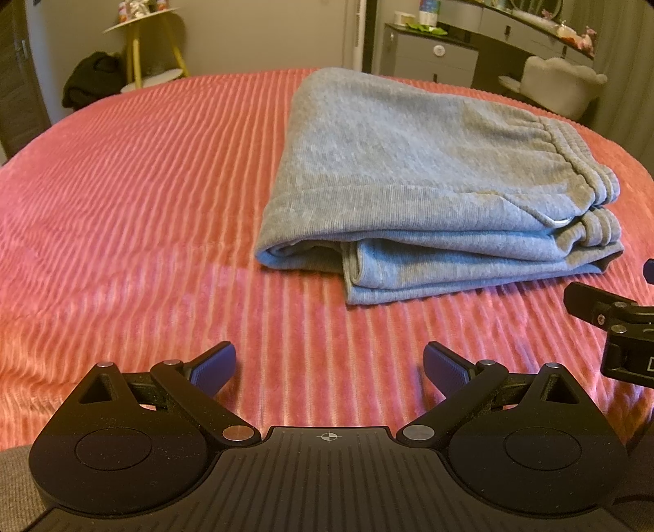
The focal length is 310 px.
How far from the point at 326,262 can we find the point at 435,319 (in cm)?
7.7

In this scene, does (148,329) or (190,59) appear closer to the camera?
(148,329)

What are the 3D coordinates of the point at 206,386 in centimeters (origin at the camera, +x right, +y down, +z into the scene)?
(-4.6, 4.4, 10.3)

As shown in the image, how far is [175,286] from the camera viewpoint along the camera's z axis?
0.608 feet

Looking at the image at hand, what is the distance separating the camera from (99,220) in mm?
226

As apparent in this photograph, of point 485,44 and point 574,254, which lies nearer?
point 574,254

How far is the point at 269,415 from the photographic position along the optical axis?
0.14m

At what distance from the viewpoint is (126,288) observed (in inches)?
7.15

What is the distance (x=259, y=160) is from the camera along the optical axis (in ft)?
0.92

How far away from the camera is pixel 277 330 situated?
0.17m

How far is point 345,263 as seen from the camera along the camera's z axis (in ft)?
0.58

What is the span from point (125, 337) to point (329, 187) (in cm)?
15.8

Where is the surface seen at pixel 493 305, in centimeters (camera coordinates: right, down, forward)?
(10.9, 2.3, 18.5)

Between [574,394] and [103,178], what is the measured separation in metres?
0.41

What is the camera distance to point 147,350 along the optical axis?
0.15 metres

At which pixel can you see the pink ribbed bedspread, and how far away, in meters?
[123, 197], 0.248 meters

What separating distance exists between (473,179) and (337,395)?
17.9 centimetres
